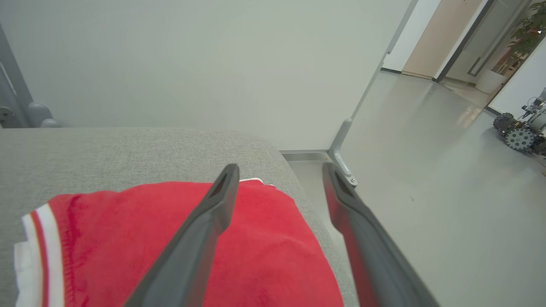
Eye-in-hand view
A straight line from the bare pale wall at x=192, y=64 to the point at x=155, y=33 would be 10 cm long.
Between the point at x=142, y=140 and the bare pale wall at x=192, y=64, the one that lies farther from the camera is the bare pale wall at x=192, y=64.
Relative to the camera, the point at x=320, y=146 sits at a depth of 96 cm.
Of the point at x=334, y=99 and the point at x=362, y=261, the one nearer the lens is the point at x=362, y=261.
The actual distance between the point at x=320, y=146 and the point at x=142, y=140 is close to 77 cm.
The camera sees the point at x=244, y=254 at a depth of 16 cm.
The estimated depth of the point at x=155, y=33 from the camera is 47 cm.
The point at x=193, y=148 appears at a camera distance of 32 cm.
